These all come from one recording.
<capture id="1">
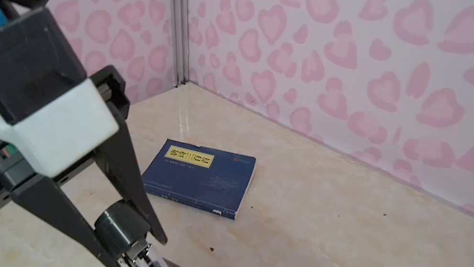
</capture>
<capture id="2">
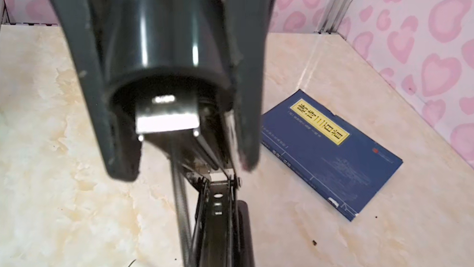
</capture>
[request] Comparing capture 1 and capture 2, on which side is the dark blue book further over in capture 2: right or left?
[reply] right
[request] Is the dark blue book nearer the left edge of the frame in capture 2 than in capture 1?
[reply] no
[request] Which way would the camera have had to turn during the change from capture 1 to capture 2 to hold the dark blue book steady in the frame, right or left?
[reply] right
